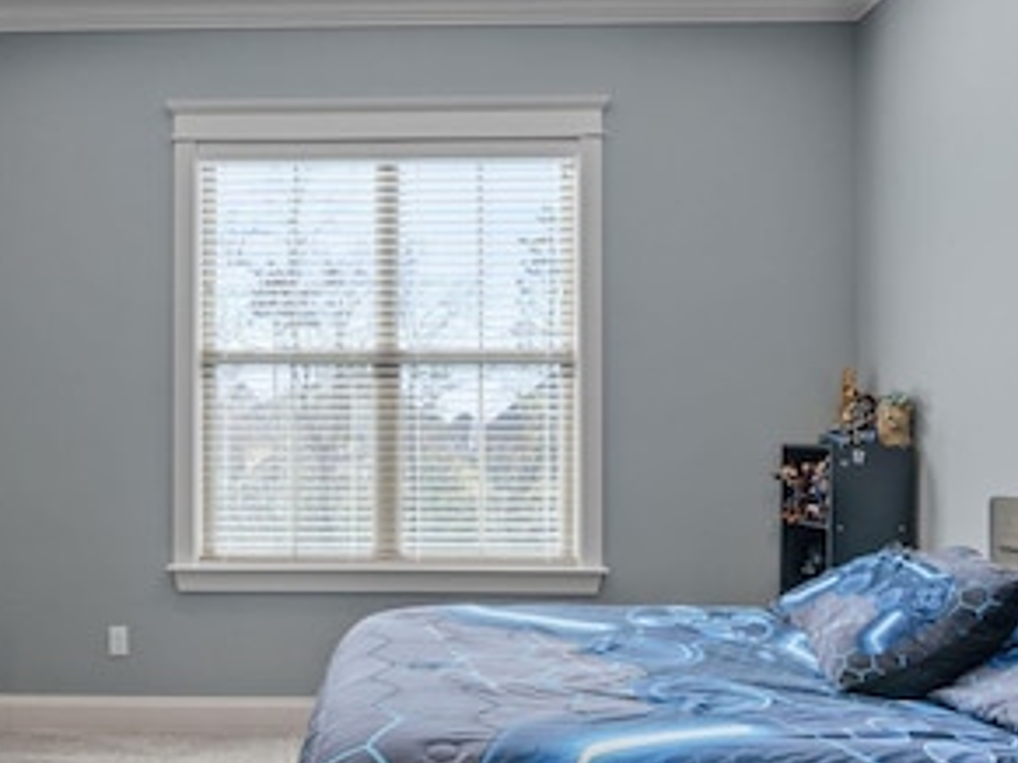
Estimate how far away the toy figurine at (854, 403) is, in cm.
357.2
